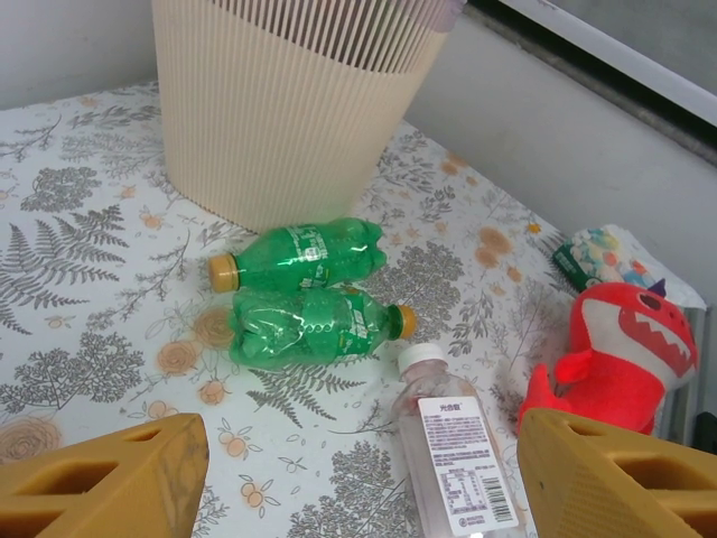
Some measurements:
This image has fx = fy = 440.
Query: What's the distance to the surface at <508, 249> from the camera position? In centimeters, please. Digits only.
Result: 56.5
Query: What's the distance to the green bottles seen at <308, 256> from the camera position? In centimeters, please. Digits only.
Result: 36.9
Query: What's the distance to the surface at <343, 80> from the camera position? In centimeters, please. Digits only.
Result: 30.9
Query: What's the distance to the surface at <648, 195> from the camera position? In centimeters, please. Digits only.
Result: 66.8
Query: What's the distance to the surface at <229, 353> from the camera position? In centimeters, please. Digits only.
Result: 35.1
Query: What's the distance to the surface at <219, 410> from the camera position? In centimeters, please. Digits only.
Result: 32.0
